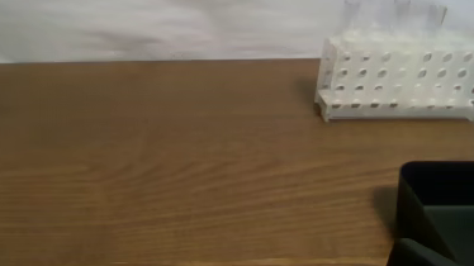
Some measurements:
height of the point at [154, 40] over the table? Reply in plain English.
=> It's 0.031 m up.
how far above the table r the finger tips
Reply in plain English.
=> The tips are 0.175 m up.
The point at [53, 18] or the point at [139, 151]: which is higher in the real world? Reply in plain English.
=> It's the point at [53, 18].
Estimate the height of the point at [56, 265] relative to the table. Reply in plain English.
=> Its height is 0.000 m.
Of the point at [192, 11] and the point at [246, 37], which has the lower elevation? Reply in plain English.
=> It's the point at [246, 37].
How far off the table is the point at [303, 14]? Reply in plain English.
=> It's 0.068 m up.
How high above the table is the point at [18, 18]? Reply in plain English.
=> It's 0.071 m up.
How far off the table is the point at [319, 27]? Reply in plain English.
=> Its height is 0.048 m.
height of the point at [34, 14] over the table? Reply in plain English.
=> It's 0.075 m up.
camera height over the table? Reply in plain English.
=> The camera is at 0.256 m.
